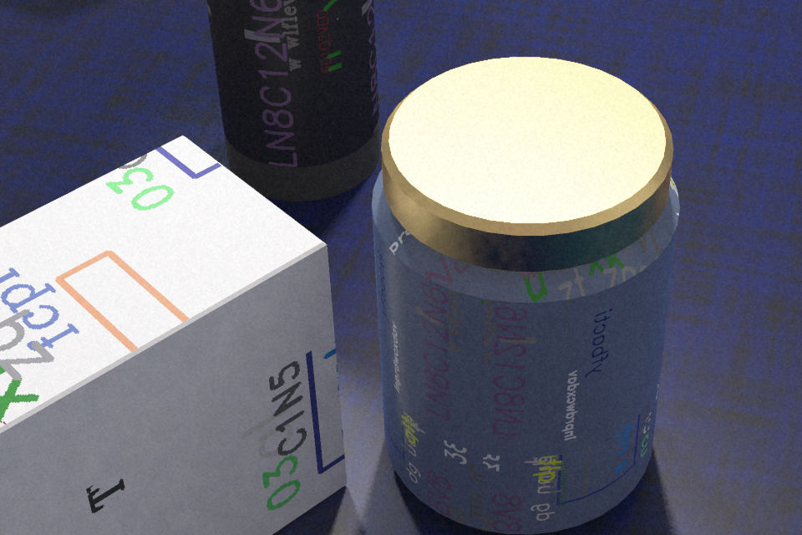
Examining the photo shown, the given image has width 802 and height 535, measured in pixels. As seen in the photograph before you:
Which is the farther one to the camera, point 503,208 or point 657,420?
point 657,420

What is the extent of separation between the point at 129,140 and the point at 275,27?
10.2cm

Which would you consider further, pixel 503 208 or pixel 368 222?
pixel 368 222

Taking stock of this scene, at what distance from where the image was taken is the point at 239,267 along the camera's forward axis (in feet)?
1.23

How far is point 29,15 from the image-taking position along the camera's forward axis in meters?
0.63

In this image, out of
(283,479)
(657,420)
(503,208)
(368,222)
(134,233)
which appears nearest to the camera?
(503,208)

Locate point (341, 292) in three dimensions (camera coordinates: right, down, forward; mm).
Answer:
(-19, 8, 502)

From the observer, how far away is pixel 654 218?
0.37m

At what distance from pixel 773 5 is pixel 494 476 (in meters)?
0.30

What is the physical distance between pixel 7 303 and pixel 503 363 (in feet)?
0.39

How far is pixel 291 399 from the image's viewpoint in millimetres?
403

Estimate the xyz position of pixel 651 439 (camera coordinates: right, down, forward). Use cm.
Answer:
(7.0, 4.8, 42.9)

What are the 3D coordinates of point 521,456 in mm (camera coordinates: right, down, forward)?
(31, 49, 398)

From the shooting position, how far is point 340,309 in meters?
0.50

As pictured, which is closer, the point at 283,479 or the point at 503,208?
the point at 503,208

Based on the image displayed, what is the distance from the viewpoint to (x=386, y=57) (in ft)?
1.98

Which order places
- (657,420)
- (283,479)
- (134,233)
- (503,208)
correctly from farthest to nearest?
(657,420)
(283,479)
(134,233)
(503,208)

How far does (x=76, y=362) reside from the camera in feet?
1.15

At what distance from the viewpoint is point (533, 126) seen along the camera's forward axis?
0.38 metres

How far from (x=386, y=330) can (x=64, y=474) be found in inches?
3.61

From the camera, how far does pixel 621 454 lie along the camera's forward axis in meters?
0.41

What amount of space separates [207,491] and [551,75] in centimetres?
13.9

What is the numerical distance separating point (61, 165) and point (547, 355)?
0.25m
